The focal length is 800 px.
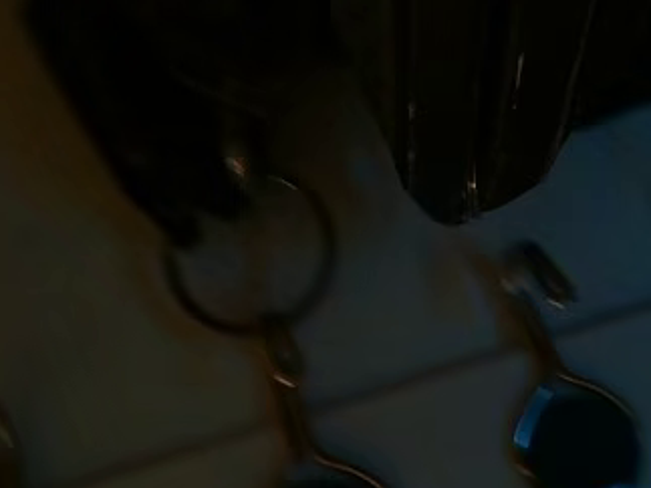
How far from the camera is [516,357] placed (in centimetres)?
12.7

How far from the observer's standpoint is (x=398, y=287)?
12.7cm

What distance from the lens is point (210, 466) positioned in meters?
0.119

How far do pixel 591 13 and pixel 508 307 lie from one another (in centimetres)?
6.8

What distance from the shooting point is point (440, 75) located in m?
0.075

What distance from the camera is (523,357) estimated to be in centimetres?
12.7

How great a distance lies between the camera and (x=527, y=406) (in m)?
0.125

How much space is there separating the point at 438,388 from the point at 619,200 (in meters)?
0.048

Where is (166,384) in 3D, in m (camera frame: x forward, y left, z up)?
(0.121, 0.024, -0.021)

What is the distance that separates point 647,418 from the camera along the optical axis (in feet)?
0.415

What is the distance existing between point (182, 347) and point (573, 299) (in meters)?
0.064

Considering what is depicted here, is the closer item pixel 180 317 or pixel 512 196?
pixel 512 196

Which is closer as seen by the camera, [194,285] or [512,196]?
[512,196]

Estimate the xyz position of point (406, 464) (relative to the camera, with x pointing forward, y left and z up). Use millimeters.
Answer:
(121, -12, -34)

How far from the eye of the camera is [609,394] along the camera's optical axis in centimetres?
12.6

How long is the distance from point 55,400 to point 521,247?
7.7cm

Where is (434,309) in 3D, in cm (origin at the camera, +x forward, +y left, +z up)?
(12.7, -1.7, -1.1)

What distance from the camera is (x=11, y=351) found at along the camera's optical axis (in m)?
0.121

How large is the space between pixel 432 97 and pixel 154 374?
0.066 m
